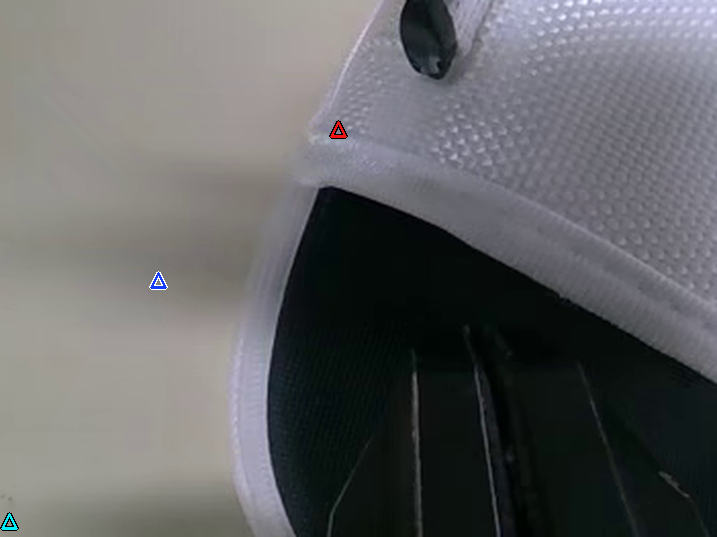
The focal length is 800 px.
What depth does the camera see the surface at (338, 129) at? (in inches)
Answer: Around 3.9 in.
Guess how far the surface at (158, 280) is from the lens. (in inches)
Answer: Around 4.4 in.
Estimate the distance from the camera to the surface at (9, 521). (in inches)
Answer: Around 4.1 in.
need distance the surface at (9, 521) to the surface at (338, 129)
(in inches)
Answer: Around 2.6 in.
